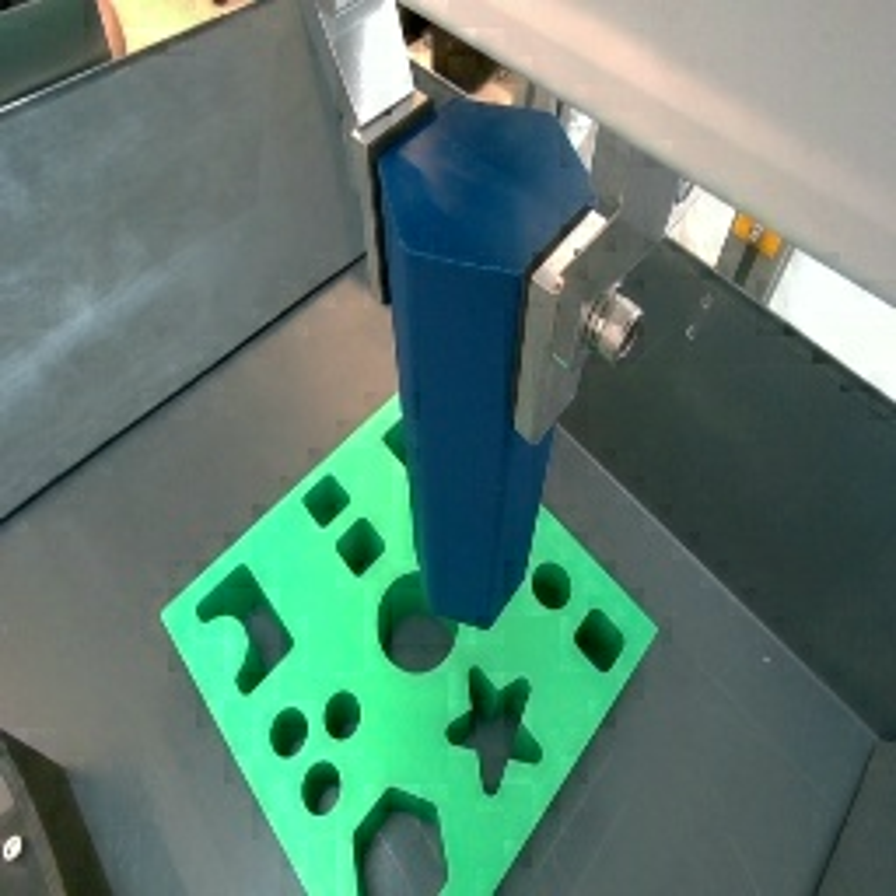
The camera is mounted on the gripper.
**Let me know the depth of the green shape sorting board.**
34.4 cm from the camera.

